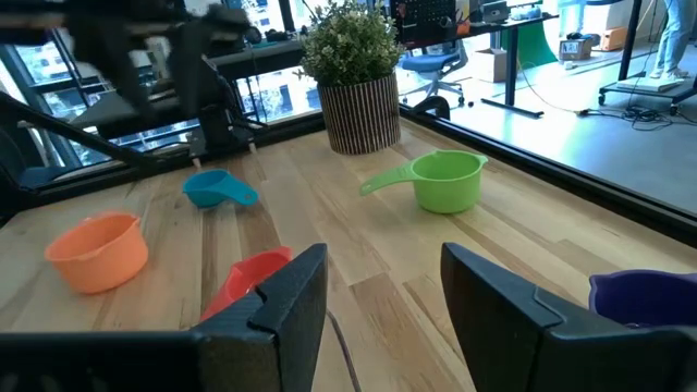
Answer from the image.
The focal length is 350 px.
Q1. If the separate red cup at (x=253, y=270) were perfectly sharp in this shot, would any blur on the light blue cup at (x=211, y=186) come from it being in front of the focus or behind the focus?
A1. behind the focus

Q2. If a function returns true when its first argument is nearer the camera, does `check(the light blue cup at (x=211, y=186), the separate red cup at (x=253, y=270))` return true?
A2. no

